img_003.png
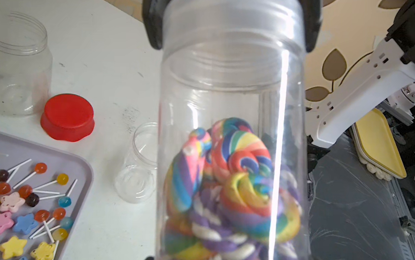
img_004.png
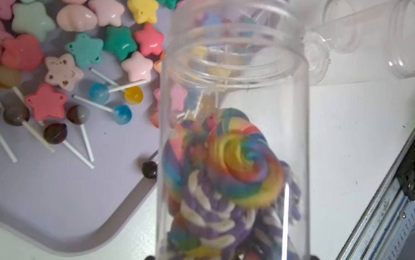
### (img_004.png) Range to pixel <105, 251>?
219 millimeters

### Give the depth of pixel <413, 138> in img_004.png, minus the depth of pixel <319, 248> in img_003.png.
-100 millimeters

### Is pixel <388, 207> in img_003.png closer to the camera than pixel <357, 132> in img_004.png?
no

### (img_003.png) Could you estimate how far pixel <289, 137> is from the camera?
74 millimeters

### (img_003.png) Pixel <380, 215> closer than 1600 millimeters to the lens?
yes

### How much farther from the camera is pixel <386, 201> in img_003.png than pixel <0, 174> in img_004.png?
525 millimeters

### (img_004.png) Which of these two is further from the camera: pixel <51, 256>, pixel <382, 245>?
pixel <382, 245>

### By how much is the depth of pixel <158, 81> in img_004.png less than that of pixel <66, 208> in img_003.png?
136 millimeters

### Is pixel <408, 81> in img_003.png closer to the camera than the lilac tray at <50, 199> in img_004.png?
no

